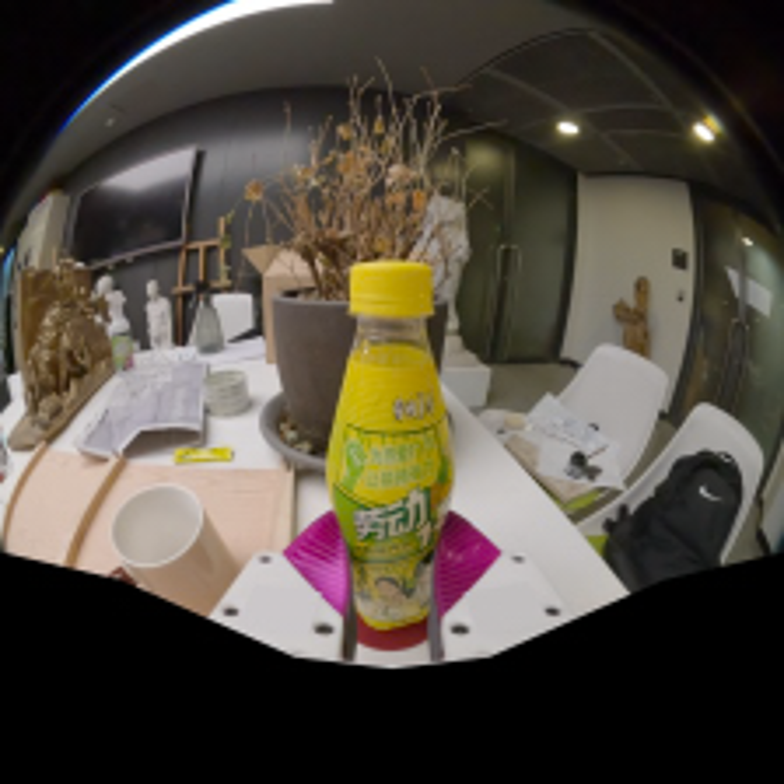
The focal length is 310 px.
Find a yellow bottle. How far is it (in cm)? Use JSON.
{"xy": [390, 470], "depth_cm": 9.9}
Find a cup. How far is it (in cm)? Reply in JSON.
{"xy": [166, 537], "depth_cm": 17.8}
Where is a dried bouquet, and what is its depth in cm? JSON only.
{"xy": [348, 190], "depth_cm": 37.0}
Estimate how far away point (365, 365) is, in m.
0.097
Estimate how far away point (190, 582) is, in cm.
12.9
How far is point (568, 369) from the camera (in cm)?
344.2
